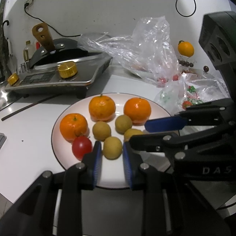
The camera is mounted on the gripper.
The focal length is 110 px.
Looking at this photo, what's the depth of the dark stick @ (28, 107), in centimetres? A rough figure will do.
23 centimetres
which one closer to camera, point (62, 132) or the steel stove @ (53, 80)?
Point (62, 132)
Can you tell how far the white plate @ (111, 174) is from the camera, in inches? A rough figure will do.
4 inches
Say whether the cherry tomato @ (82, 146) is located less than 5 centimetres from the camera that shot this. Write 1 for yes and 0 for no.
0
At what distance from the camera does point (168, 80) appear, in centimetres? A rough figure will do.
34 centimetres
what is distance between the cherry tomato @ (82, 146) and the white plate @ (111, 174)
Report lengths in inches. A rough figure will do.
2 inches
